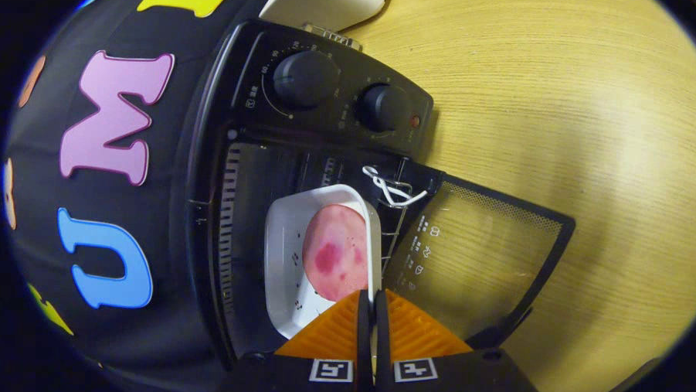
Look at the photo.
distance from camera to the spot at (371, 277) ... 14.1 cm
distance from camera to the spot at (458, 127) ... 20.5 cm
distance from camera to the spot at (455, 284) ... 20.0 cm
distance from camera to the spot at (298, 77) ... 11.7 cm
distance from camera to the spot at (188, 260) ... 13.1 cm
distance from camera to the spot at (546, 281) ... 13.8 cm
